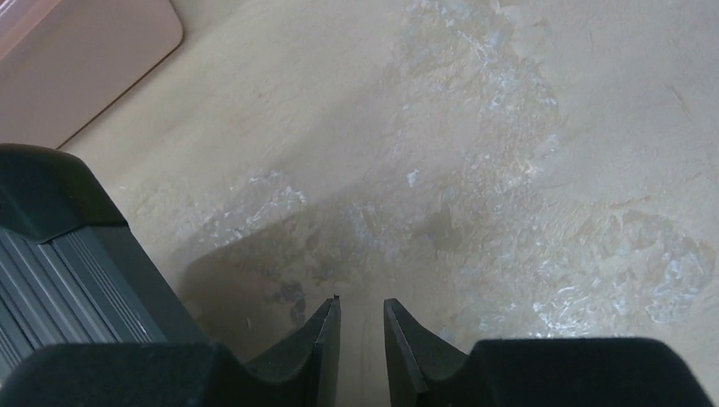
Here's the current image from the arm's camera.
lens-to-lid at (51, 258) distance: 119 millimetres
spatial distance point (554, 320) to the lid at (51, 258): 274 millimetres
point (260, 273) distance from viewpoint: 310 millimetres
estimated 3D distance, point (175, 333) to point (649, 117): 288 millimetres
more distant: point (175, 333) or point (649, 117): point (649, 117)
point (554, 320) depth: 255 millimetres
